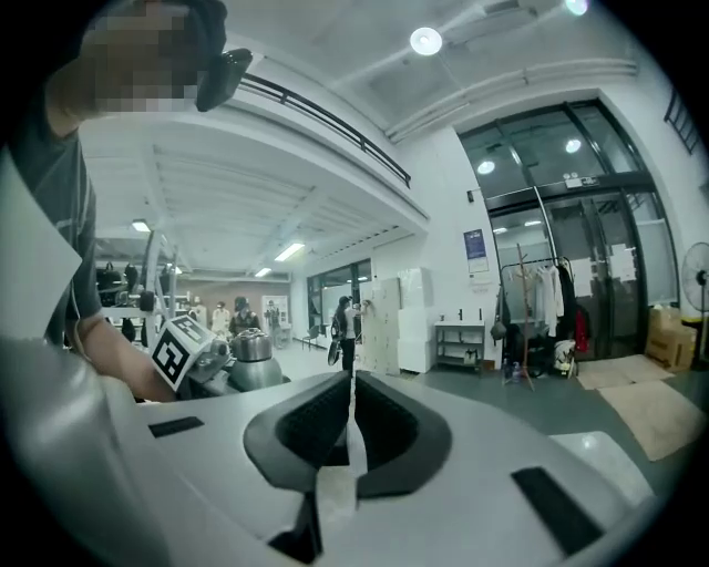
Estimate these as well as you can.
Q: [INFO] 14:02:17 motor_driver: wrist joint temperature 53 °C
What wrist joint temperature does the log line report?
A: 53 °C
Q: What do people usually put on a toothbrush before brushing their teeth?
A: Toothpaste.
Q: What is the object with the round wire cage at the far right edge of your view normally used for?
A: It is a fan, normally used to move air and keep people cool.
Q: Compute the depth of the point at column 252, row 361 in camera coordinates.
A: ~0.19 m.
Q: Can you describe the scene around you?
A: I'm in a large, bright indoor space with white walls, a railed upper level and tall dark-framed glass doors on the right. Clothes hang on a rack near the doors, and someone is standing further back by some pale cabinets. A person with a blurred-out face is close by on the left, and gripper parts fill the bottom of my view.
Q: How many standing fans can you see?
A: Just one.
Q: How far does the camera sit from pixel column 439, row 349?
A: ~2.51 m.
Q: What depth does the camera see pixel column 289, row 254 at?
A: ~3.28 m.
